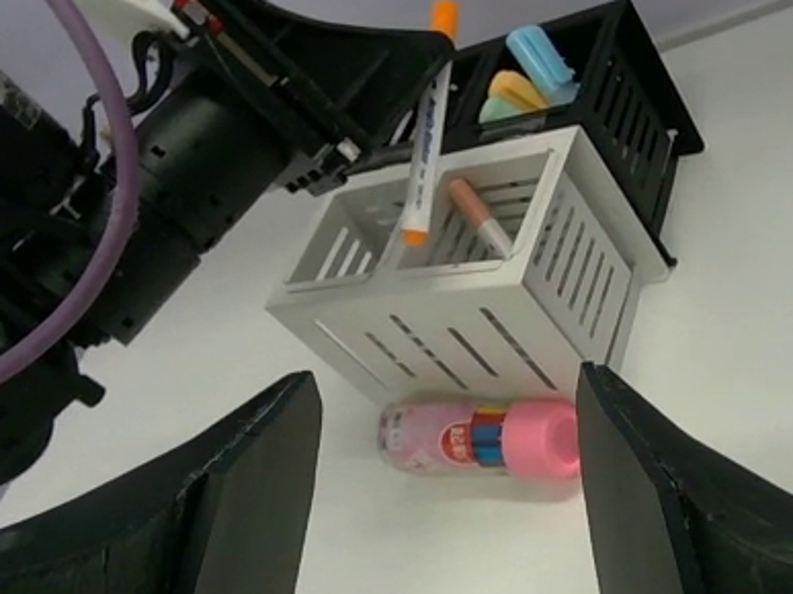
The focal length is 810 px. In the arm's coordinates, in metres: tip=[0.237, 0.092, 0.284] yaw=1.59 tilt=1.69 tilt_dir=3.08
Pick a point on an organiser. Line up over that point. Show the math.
Organiser: pixel (445, 318)
Going straight down, the gripper lands: below the picture
Error right in the picture ~ -0.105 m
Error up in the picture ~ 0.204 m
Picture right, in the arm's axes = (cos(yaw), sin(yaw)) = (cos(1.59), sin(1.59)) = (-0.019, 1.000)
Picture up, in the arm's axes = (-sin(yaw), cos(yaw)) = (-1.000, -0.019)
Move = error right * picture right + error up * picture up = -0.105 * (-0.019, 1.000) + 0.204 * (-1.000, -0.019) = (-0.202, -0.109) m
Goal = tip + move = (0.237, 0.092) + (-0.202, -0.109) = (0.035, -0.017) m
Length of the move = sqrt((-0.202)**2 + (-0.109)**2) = 0.230 m
Lined up before moving (within 0.02 m)? 0.230 >= 0.02, so no
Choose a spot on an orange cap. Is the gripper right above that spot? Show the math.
Orange cap: pixel (445, 9)
Going straight down, the gripper lands: below the picture
Error right in the picture ~ -0.033 m
Error up in the picture ~ 0.283 m
Picture right, in the arm's axes = (cos(yaw), sin(yaw)) = (cos(1.59), sin(1.59)) = (-0.019, 1.000)
Picture up, in the arm's axes = (-sin(yaw), cos(yaw)) = (-1.000, -0.019)
Move = error right * picture right + error up * picture up = -0.033 * (-0.019, 1.000) + 0.283 * (-1.000, -0.019) = (-0.282, -0.038) m
Goal = tip + move = (0.237, 0.092) + (-0.282, -0.038) = (-0.045, 0.054) m
Length of the move = sqrt((-0.282)**2 + (-0.038)**2) = 0.285 m
Lined up (within 0.02 m)? 0.285 >= 0.02, so no
